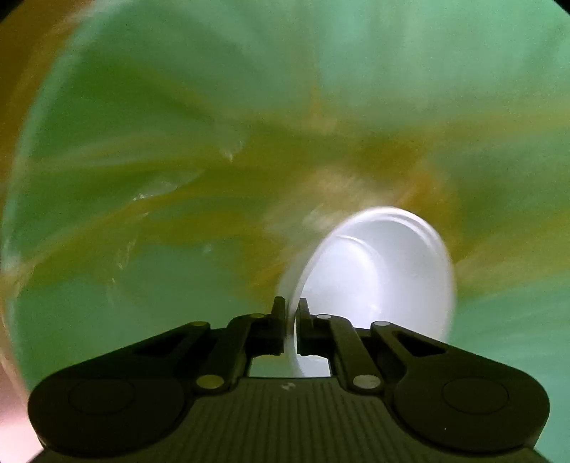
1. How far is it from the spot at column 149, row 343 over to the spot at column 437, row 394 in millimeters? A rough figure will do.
78 mm
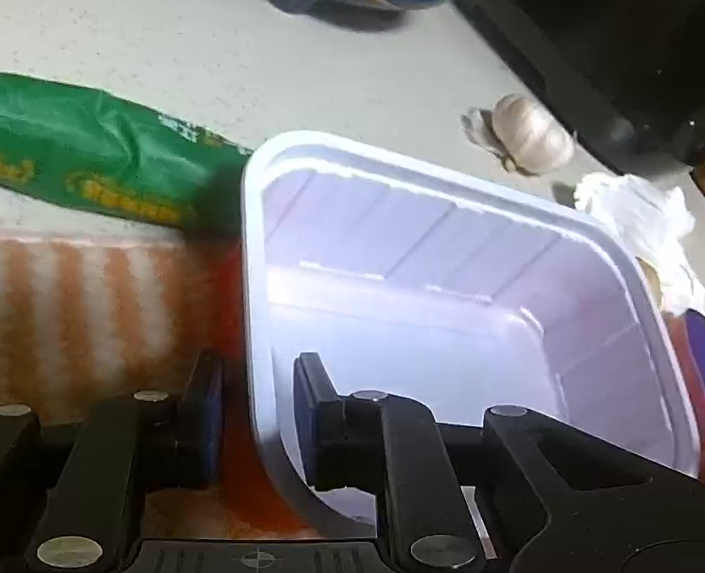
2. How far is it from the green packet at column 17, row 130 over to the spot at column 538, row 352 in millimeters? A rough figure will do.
200 mm
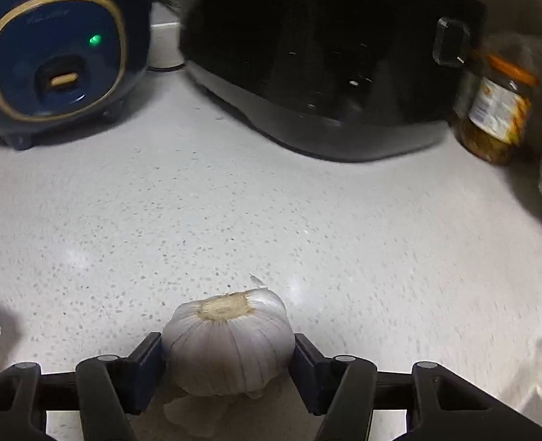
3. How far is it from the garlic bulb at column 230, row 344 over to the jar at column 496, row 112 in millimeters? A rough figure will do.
394 mm
